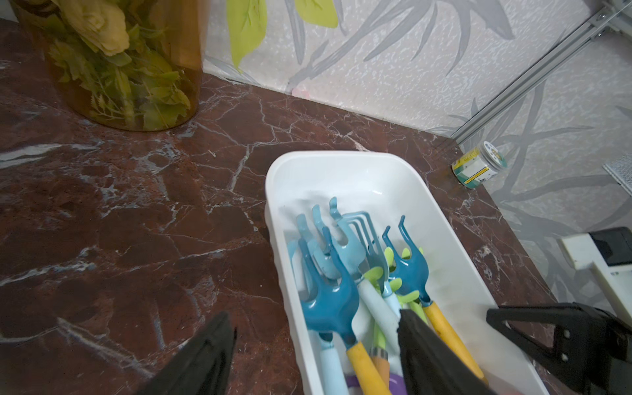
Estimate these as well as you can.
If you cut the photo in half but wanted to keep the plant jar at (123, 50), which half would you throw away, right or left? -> right
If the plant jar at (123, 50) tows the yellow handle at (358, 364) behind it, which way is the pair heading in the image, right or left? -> left
